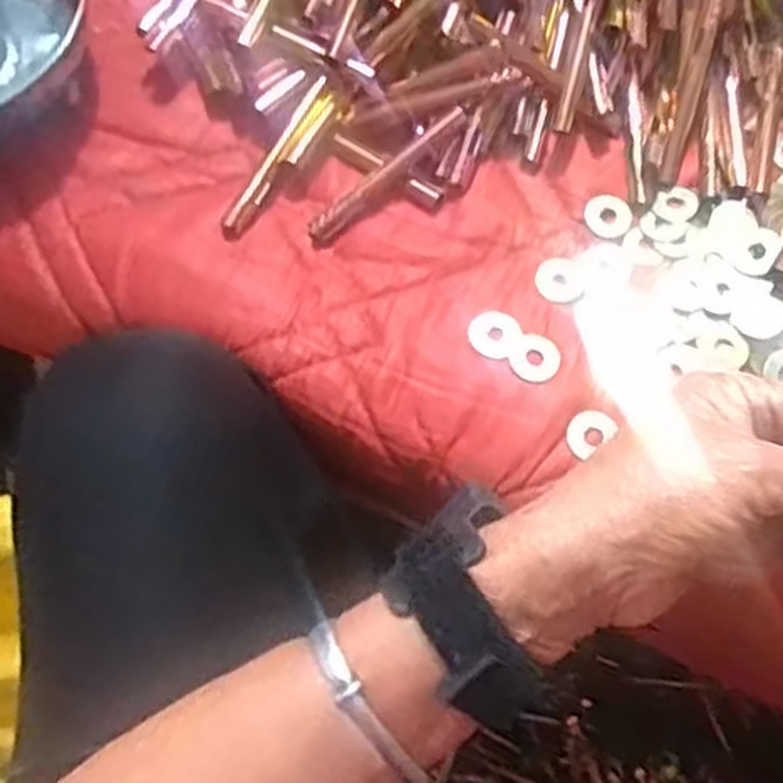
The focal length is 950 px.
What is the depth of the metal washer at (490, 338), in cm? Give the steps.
Edges: (466, 332), (522, 332)
Actual span ≈ 2.5 cm
Span in the image = 522 − 466 = 56 px
Depth = focal length × actual span ÷ span in the image = 950 × 2.5 ÷ 56 = 42.4 cm
